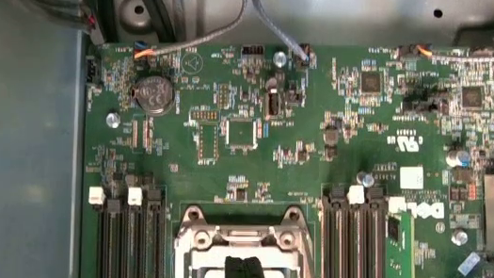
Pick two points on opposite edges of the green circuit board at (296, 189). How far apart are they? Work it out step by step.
Real size ~ 22.5 cm
Edge pixels: (84, 185), (483, 193)
Apparent size = sqrt((483 - 84)**2 + (193 - 185)**2) = 399 px
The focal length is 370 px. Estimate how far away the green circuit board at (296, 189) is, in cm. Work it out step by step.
Distance from the camera = focal length * real size / apparent size = 370 * 22.5 / 399 = 20.9 cm
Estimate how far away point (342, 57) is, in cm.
21.3
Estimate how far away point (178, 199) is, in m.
0.208
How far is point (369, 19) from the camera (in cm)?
22.9
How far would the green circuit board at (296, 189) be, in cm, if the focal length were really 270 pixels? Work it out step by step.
Distance from the camera = focal length * real size / apparent size = 270 * 22.5 / 399 = 15.2 cm
